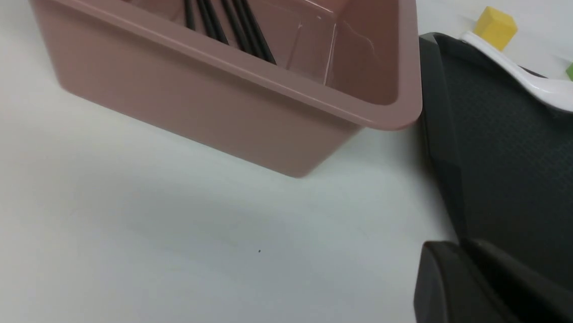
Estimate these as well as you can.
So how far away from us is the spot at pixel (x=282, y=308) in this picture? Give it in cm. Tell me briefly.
The spot at pixel (x=282, y=308) is at a depth of 23.2 cm.
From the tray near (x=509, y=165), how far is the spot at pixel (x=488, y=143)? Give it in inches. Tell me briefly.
The distance from the tray near (x=509, y=165) to the spot at pixel (x=488, y=143) is 1.0 in.
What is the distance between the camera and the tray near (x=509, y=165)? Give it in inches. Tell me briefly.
In camera coordinates, the tray near (x=509, y=165) has a depth of 15.1 in.
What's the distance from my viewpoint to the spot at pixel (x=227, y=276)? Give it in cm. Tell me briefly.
From the viewpoint of this photo, the spot at pixel (x=227, y=276) is 23.1 cm away.
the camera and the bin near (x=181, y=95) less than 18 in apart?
yes
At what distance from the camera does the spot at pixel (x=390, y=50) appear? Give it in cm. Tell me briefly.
The depth of the spot at pixel (x=390, y=50) is 28.5 cm.
